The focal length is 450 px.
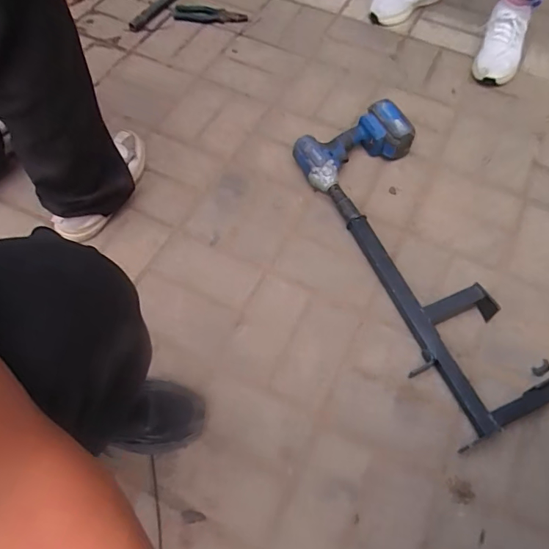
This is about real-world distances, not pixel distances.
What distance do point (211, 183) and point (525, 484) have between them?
0.760m

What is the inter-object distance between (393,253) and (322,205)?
0.550 ft

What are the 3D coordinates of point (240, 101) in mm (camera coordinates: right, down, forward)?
(-79, -405, 1056)

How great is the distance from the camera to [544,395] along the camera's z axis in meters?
0.683

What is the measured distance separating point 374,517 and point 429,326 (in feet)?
0.998

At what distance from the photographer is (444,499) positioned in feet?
2.136

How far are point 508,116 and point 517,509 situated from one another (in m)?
0.824

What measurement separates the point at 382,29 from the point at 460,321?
2.723ft

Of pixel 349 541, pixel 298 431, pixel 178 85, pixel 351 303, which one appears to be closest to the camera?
pixel 349 541

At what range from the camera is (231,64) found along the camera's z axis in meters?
1.110

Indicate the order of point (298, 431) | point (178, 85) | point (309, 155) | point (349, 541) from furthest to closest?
1. point (178, 85)
2. point (309, 155)
3. point (298, 431)
4. point (349, 541)

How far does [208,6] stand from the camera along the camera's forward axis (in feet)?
3.994

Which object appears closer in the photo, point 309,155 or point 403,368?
point 403,368

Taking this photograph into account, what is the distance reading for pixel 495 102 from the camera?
1047mm

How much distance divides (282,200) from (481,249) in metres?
0.395

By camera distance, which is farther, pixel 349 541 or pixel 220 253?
pixel 220 253

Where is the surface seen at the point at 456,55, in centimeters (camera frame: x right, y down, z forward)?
(47.9, -57.5, 116.0)

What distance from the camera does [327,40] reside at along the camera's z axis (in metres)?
1.152

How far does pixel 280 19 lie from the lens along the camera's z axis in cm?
120.7

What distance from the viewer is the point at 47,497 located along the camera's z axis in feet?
0.865

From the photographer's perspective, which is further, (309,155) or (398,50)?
(398,50)

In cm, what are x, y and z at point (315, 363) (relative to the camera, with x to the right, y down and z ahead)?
(7.0, 14.9, 75.4)

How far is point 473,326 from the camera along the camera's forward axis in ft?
2.556
